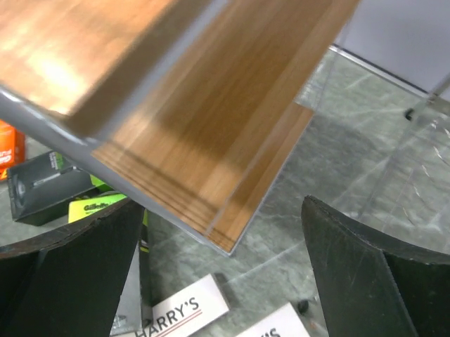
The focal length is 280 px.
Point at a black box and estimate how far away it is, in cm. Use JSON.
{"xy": [44, 182], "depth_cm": 44.5}
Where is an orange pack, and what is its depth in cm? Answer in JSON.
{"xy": [11, 137], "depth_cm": 51.6}
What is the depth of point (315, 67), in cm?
25.0
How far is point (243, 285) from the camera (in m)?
0.42
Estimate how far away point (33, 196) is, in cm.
43.8
